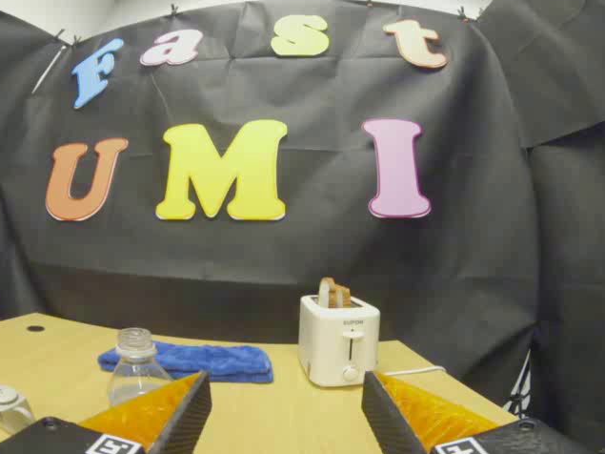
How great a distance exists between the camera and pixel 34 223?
779mm

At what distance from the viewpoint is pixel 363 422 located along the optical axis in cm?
35.5

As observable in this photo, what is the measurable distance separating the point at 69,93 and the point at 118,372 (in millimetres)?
1400

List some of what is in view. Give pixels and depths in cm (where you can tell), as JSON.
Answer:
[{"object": "teapot", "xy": [4, 403]}, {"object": "bottle", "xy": [134, 374], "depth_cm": 16.8}]

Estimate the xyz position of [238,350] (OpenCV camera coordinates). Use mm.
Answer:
(-138, 303, 602)

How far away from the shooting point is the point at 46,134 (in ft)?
2.87

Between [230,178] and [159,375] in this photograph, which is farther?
[230,178]

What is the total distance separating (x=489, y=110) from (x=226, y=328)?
1052 mm

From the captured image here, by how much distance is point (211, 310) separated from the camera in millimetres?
731

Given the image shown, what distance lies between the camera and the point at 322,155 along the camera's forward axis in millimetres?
794

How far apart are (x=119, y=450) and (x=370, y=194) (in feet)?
2.48

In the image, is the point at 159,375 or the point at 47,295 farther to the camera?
the point at 47,295

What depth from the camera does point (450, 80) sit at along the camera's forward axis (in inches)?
30.81

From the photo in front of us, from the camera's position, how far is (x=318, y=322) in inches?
19.64

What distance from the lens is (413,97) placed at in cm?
80.6

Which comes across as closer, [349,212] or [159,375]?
[159,375]

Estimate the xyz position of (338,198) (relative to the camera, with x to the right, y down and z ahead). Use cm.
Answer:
(9.1, -8.1, 76.2)

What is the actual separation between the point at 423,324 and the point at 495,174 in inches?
20.13
